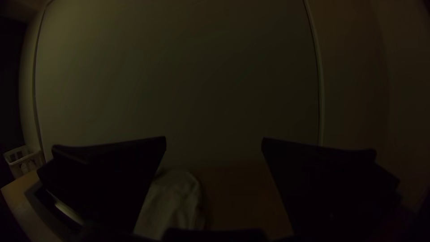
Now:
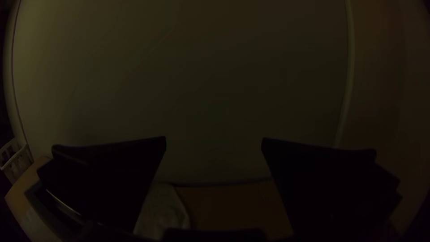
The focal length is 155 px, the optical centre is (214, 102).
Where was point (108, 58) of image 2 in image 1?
[142, 70]
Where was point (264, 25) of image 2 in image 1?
[244, 45]
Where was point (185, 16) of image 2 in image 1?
[193, 44]
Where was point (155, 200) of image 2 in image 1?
[172, 176]
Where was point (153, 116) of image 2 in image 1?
[173, 109]
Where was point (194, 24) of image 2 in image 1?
[200, 48]
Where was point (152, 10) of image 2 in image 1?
[172, 39]
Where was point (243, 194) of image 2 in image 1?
[242, 168]
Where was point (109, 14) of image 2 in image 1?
[142, 40]
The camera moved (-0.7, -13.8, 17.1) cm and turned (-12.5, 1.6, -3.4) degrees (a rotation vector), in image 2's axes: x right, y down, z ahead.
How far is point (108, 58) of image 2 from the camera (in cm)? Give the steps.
Same point in image 1: (142, 70)
Lens distortion: too large to triangulate
Depth: about 31.3 cm
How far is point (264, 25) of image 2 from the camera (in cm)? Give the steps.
Same point in image 1: (244, 45)
Lens distortion: too large to triangulate
Depth: about 33.4 cm
